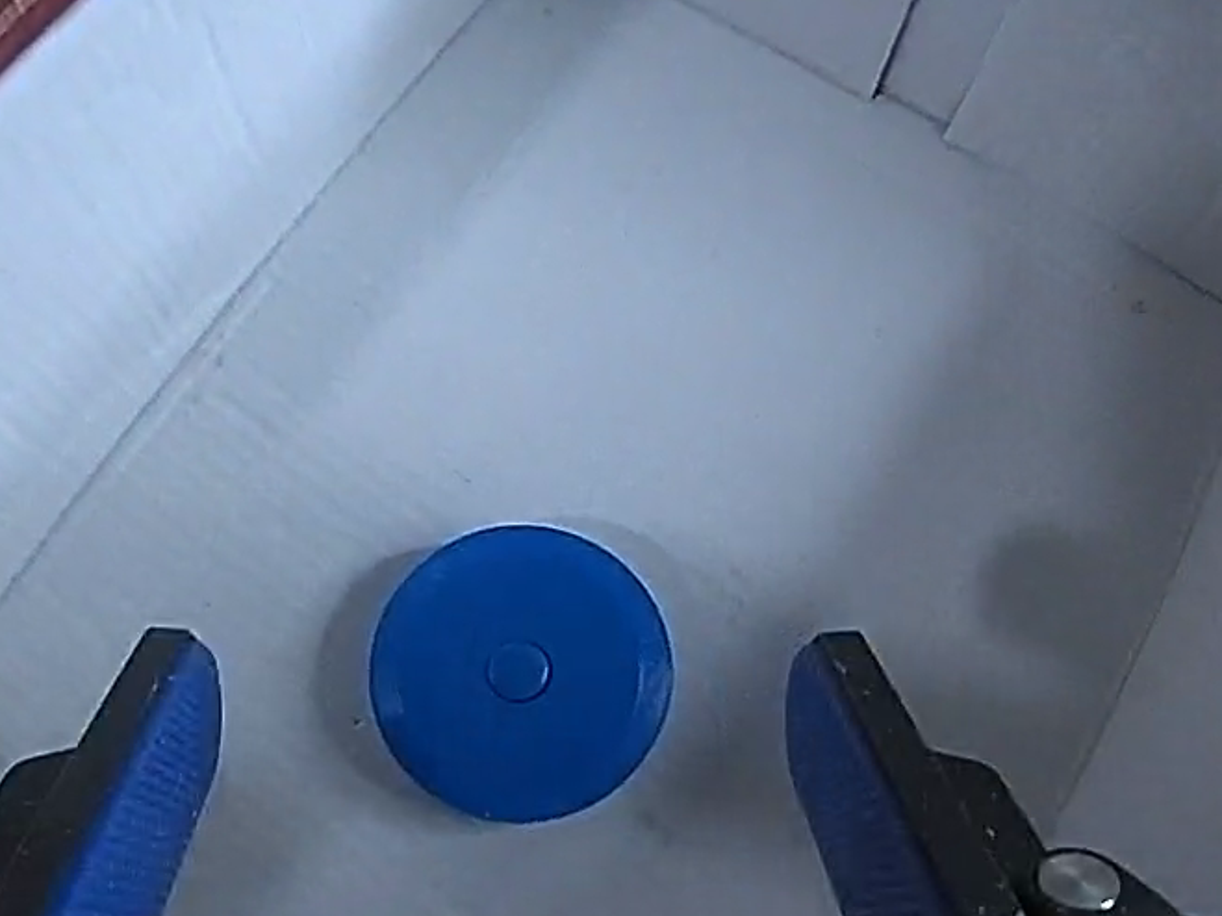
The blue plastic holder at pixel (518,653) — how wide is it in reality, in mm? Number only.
49
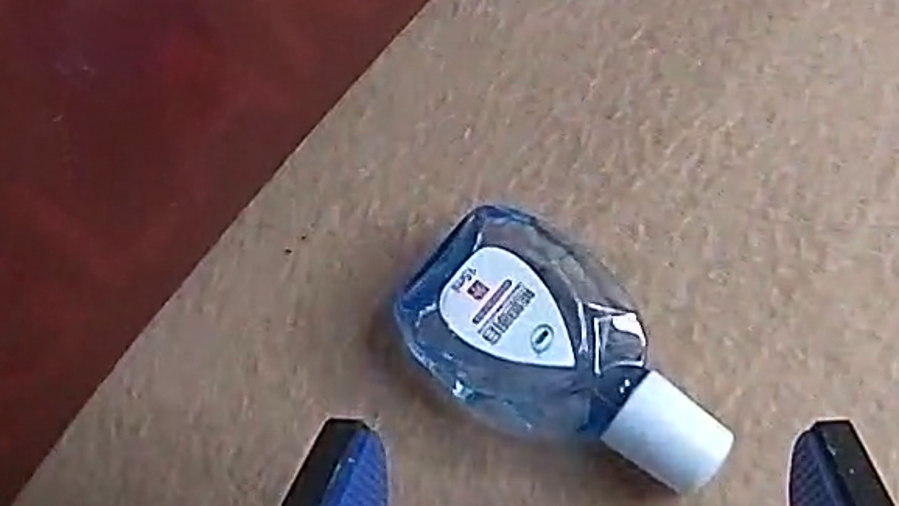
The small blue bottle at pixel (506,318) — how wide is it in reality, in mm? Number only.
27
